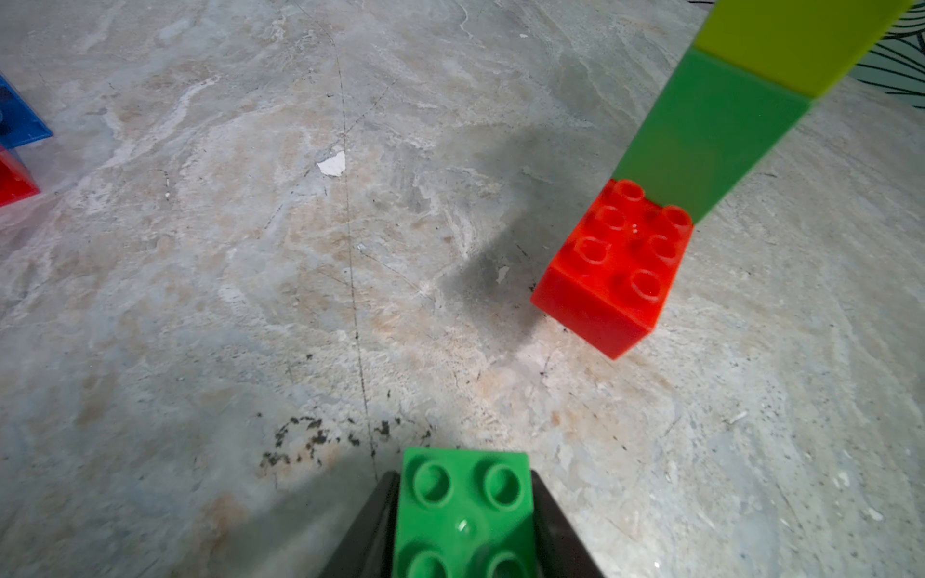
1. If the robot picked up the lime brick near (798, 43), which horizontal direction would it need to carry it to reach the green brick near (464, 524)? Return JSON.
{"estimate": "left"}
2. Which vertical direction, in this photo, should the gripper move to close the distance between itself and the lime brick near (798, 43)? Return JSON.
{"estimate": "up"}
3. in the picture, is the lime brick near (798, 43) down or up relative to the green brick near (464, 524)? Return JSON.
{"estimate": "up"}
